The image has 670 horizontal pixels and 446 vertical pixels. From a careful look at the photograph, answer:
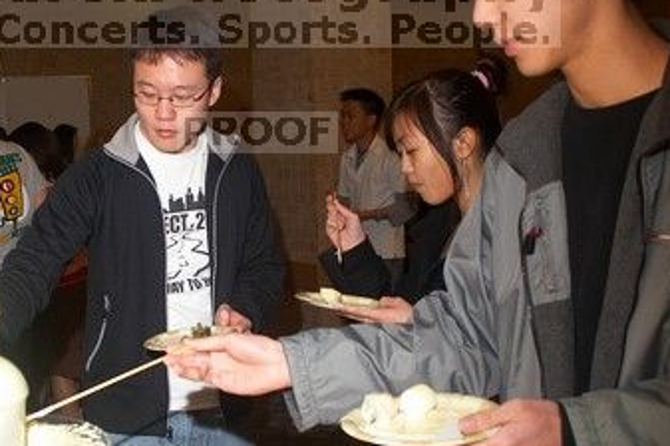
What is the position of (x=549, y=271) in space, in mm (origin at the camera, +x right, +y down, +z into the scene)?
(365, 84, 1855)

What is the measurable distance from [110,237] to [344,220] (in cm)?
116

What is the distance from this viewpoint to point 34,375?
4855 millimetres

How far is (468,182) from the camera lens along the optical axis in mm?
3168

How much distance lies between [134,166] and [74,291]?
207cm

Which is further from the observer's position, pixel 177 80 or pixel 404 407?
pixel 177 80

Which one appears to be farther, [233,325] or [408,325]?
[233,325]

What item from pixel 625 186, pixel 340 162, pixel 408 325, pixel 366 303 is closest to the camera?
pixel 625 186

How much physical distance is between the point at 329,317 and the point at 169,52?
4454mm

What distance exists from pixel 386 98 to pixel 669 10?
809cm

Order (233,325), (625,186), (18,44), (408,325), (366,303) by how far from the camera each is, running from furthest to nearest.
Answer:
(18,44) > (366,303) > (233,325) > (408,325) > (625,186)

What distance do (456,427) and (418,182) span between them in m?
1.67

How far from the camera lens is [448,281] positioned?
2103 millimetres

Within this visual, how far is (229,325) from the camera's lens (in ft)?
8.65

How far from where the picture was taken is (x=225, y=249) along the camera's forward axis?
9.73ft

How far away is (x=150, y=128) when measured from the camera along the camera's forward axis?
112 inches

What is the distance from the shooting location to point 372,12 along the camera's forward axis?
23.6 ft

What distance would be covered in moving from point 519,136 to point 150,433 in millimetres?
1376

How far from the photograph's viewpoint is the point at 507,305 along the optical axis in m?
1.93

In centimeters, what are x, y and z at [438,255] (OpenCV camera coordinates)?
(31, 10, 324)

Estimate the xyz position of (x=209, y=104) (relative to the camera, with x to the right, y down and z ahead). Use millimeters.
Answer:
(-344, -324, 2924)

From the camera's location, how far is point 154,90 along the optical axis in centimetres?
280

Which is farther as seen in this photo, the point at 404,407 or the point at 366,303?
the point at 366,303
